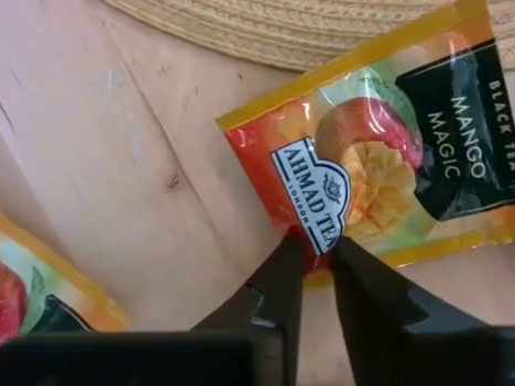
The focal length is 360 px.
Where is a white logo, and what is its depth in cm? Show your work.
Pixel: (315, 177)
Edges: (298, 141), (340, 234)
Size in the image = √((340 − 298)² + (234 − 141)²) = 102 px
Actual size ≈ 2.8 cm
Depth = focal length × actual size / size in the image = 360 × 2.8 / 102 = 9.9 cm
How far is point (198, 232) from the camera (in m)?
0.125
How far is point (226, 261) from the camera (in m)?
0.125
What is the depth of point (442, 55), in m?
0.089
